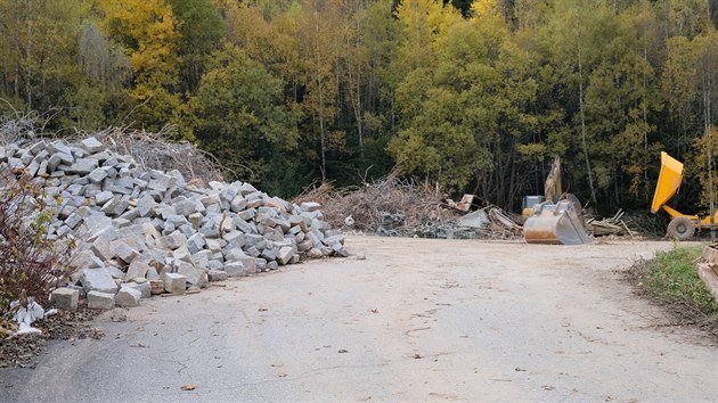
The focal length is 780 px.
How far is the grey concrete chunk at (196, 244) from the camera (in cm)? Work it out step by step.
Edges: (187, 247), (204, 238)
Actual span ~ 28.7 cm
Apparent span = sqrt((204 - 187)**2 + (247 - 238)**2) = 19 px
Distance = focal length * actual span / apparent span = 780 * 28.7 / 19 = 1178.2 cm
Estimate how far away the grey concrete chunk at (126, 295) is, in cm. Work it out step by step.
Edges: (114, 297), (141, 297)
Actual span ~ 29.7 cm
Apparent span = 141 - 114 = 27 px
Distance = focal length * actual span / apparent span = 780 * 29.7 / 27 = 858.0 cm
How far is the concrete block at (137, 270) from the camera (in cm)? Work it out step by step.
Edges: (143, 255), (133, 281)
Actual span ~ 34.4 cm
Apparent span = sqrt((143 - 133)**2 + (281 - 255)**2) = 28 px
Distance = focal length * actual span / apparent span = 780 * 34.4 / 28 = 958.3 cm
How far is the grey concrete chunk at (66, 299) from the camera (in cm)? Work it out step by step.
Edges: (50, 299), (79, 299)
Actual span ~ 28.8 cm
Apparent span = 79 - 50 = 29 px
Distance = focal length * actual span / apparent span = 780 * 28.8 / 29 = 774.6 cm
